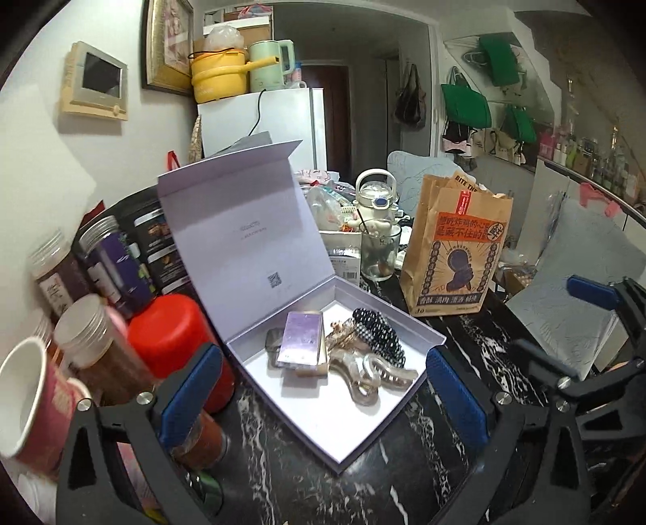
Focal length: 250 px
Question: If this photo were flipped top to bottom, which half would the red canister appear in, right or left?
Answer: left

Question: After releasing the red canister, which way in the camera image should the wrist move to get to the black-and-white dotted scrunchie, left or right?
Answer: right

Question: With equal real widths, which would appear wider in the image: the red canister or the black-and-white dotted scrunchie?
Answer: the red canister

